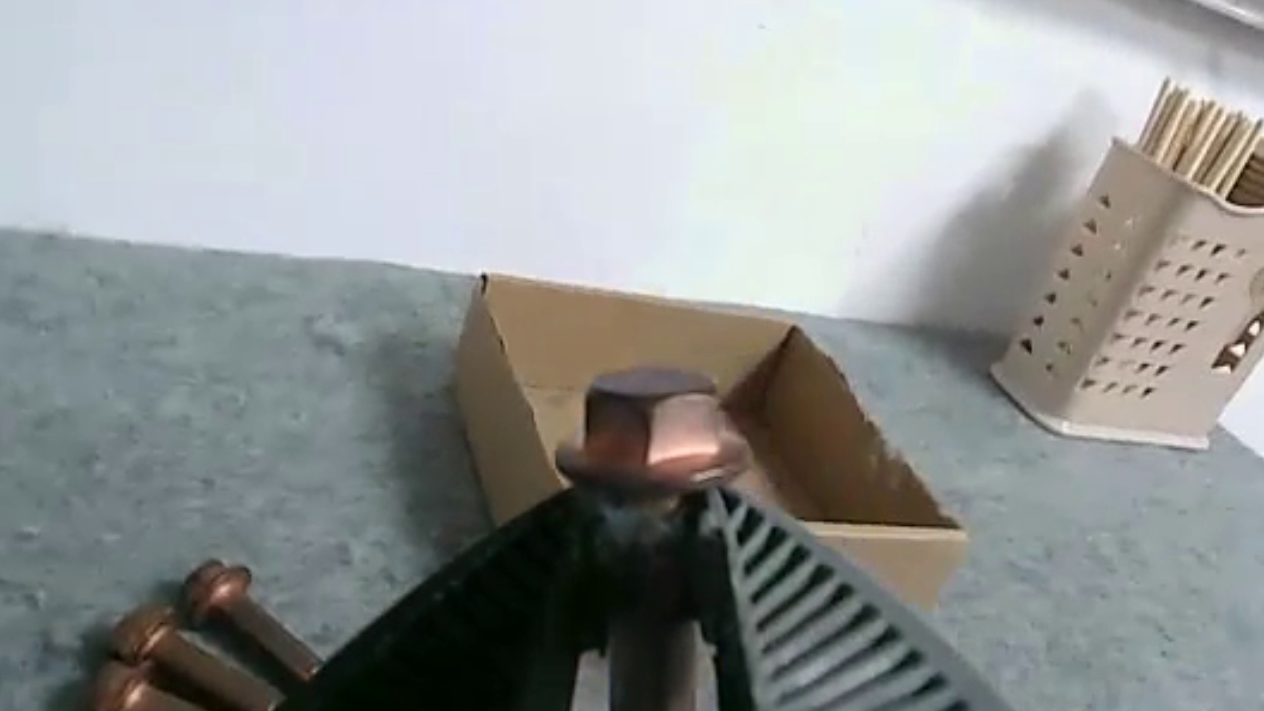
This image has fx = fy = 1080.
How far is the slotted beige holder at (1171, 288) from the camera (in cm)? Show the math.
Physical size ≈ 15.9 cm
Opposite edges: (1099, 436), (1223, 201)
Size in pixels = √((1223 - 1099)² + (436 - 201)²) = 266 px
Distance from the camera = focal length · physical size / size in pixels = 1080 · 15.9 / 266 = 64.6 cm
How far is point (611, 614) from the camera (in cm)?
11.8
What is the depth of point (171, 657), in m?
0.282
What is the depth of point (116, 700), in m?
0.263
